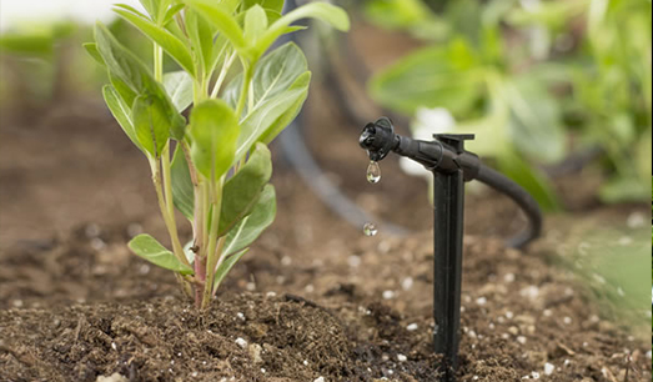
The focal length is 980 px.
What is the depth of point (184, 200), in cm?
33.7
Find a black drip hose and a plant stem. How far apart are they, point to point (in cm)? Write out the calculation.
Black drip hose: at (518, 200), depth ≈ 36.9 cm
Plant stem: at (212, 242), depth ≈ 32.0 cm
Gap in the image plane ≈ 11.1 cm
Depth gap = 36.9 - 32.0 = 4.9 cm
Straight-line distance = √(gap in the image plane² + depth gap²) = √(11.1² + 4.9²) = 12.1 cm
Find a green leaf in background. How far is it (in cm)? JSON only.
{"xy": [431, 80], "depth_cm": 55.9}
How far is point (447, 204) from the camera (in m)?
0.325
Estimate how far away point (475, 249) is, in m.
0.440
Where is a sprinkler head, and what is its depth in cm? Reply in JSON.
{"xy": [378, 139], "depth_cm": 29.9}
